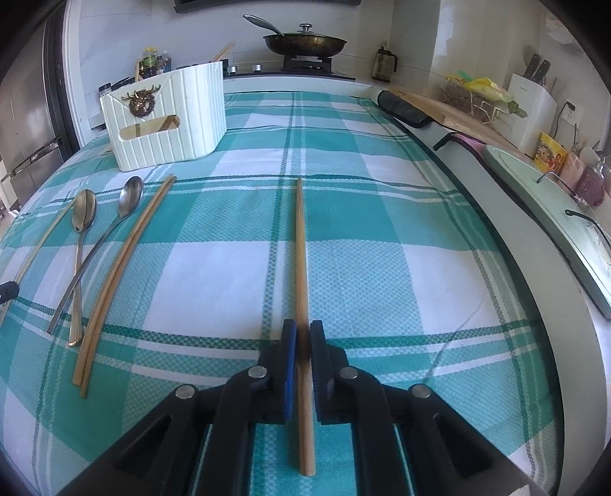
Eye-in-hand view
Q1. What depth would a depth sensor at the camera report for the spot at pixel column 464, row 327, in cm? Roughly is fine.
A1. 13 cm

Q2. In this picture, how far from the camera is the spot at pixel column 396, row 191, in cm? Roughly is fine.
A2. 23 cm

Q3. Range to the spot at pixel column 123, row 327, in cm? Roughly is fine.
A3. 12 cm

Q4. What's the range from the camera to the spot at pixel column 293, row 276, in cm? Roughly is fine.
A4. 15 cm

Q5. dist the spot at pixel column 225, row 390 to the spot at pixel column 421, row 141, in cm? Roughly is fine.
A5. 42 cm

